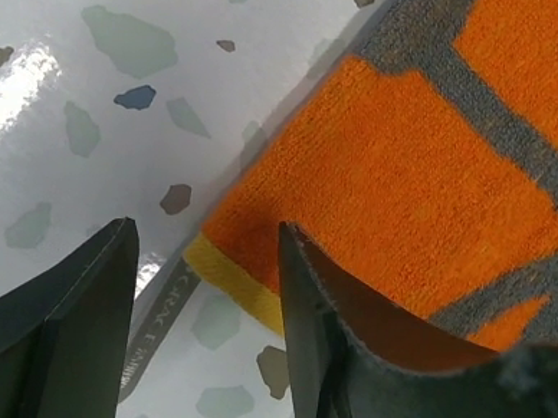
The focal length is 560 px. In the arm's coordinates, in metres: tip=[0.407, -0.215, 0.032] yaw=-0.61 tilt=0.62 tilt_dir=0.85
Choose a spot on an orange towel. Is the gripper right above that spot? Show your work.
Orange towel: at (483, 163)
Where the gripper would land: (203, 207)
Error right in the image ≈ 0.085 m
Error up in the image ≈ 0.012 m
Image right, in the arm's axes = (cos(yaw), sin(yaw)) = (cos(-0.61), sin(-0.61)) = (0.820, -0.573)
Image up, in the arm's axes = (-sin(yaw), cos(yaw)) = (0.573, 0.820)
Move = error right × image right + error up × image up = 0.085 × (0.820, -0.573) + 0.012 × (0.573, 0.820) = (0.077, -0.039) m
Goal = tip + move = (0.407, -0.215) + (0.077, -0.039) = (0.484, -0.254) m
Distance to move = √(0.077² + (-0.039)²) = 0.086 m
Lined up (within 0.02 m)? 0.086 ≥ 0.02, so no
